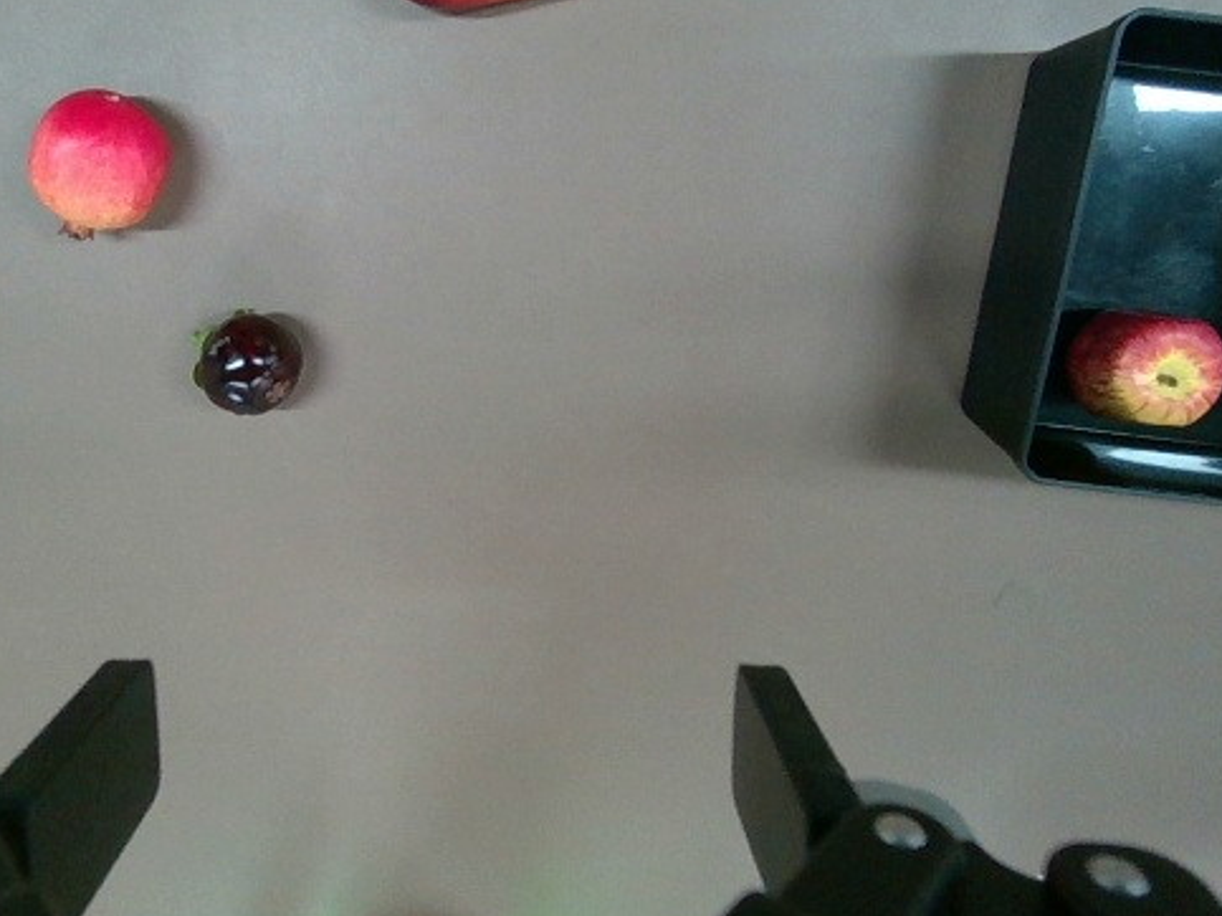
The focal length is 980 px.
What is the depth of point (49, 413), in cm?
63.7
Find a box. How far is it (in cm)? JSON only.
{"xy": [1165, 125], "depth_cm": 57.4}
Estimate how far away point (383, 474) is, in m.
0.636
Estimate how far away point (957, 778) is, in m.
0.661
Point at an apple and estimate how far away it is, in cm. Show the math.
Location: (1152, 370)
Opposite edges: (1141, 421), (1153, 315)
Apparent size = √((1153 − 1141)² + (421 − 315)²) = 107 px
Real size ≈ 5.9 cm
Distance from the camera = focal length × real size / apparent size = 980 × 5.9 / 107 = 54.0 cm
